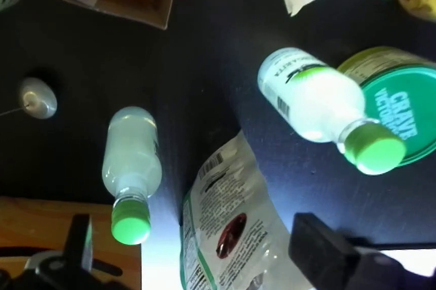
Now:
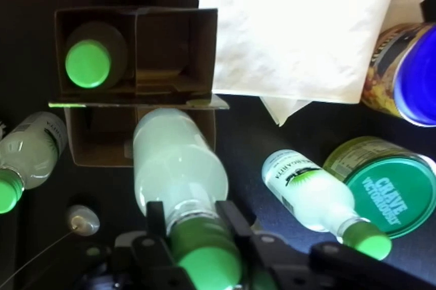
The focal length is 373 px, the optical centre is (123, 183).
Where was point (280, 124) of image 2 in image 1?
[292, 13]
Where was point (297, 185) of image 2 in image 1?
[300, 81]
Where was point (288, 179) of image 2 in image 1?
[290, 75]
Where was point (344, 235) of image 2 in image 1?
[347, 141]
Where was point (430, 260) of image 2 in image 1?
[413, 206]
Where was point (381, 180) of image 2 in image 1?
[397, 94]
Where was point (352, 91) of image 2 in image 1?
out of view
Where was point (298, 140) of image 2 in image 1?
[309, 43]
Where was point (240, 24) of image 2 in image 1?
out of view
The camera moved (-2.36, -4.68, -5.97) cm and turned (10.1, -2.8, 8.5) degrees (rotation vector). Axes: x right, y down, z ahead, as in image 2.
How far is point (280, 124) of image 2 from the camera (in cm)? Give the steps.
In image 1: (292, 13)
Lens distortion: small
With the camera's turn undone = (292, 13) rotated by (-10.1, 2.8, -8.5) degrees = (281, 62)
Parallax in y = 62 − 124 = -62 px
Pixels from centre = 62 − 183 = -121 px
Depth = (focal length × move down − pixels from centre × move ahead) ÷ parallax = (373 × (-4.68) − (-121) × (-5.97)) ÷ (-62) = (-1745.64 − 722.37) ÷ (-62) = -2468.01 ÷ (-62) = 39.8 cm
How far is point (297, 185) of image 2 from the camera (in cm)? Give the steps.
In image 1: (300, 81)
Lens distortion: small
With the camera's turn undone = (300, 81) rotated by (-10.1, 2.8, -8.5) degrees = (303, 122)
Parallax in y = 122 − 185 = -63 px
Pixels from centre = 122 − 183 = -61 px
Depth = (focal length × move down − pixels from centre × move ahead) ÷ parallax = (373 × (-4.68) − (-61) × (-5.97)) ÷ (-63) = (-1745.64 − 364.17) ÷ (-63) = -2109.81 ÷ (-63) = 33.5 cm
